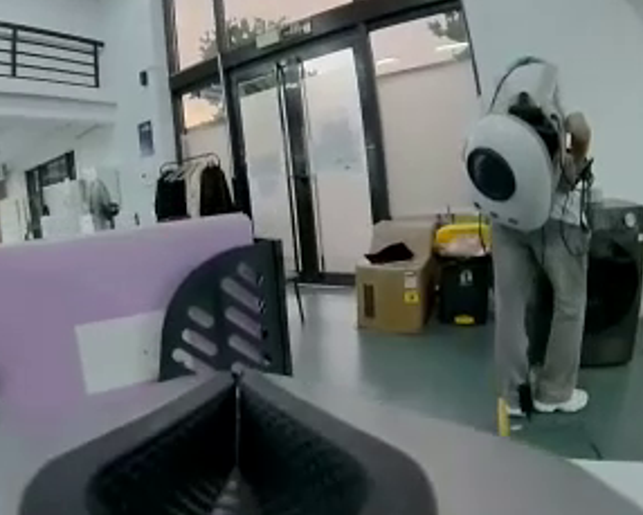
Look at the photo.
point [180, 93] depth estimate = 3.80 m
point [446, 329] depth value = 2.50 m
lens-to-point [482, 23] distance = 2.25 m
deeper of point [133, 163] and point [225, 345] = point [133, 163]
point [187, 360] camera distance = 0.25 m
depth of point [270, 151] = 3.50 m
